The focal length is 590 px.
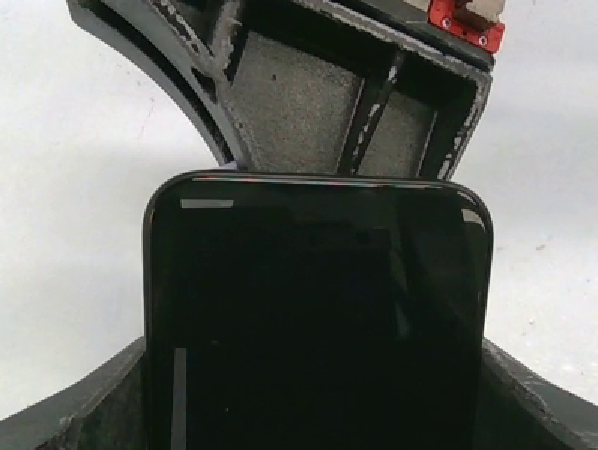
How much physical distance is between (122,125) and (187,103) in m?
0.26

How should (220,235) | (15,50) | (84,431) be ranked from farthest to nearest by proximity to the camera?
(15,50) → (220,235) → (84,431)

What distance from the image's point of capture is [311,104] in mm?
139

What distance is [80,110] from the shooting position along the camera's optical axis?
1.384 ft

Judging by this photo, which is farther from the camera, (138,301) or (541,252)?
(138,301)

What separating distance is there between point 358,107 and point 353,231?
3.5 centimetres

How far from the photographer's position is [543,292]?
27.7cm

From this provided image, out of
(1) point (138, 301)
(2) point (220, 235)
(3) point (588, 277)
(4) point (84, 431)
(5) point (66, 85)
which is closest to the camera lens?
(4) point (84, 431)

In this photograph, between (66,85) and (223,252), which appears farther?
(66,85)

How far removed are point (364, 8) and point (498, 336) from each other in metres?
0.19

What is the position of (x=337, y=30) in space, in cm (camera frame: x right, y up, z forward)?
(0.8, 4.2, 13.0)

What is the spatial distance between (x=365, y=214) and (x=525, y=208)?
8.10 inches

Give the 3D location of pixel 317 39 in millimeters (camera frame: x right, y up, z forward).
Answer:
(4, 41, 134)

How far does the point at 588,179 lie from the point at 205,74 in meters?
0.24

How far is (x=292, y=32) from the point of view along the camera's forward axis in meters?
0.13

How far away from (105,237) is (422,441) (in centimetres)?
28.4

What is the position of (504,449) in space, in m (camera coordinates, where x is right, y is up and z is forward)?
(0.039, -0.043, 0.107)

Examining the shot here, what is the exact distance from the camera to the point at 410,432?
0.411ft

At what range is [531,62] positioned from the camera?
33.8 centimetres

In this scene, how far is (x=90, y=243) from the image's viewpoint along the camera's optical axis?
1.203ft

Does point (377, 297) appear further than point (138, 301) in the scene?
No

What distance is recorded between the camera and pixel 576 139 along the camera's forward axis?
309 millimetres

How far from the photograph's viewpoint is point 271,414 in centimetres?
12.2
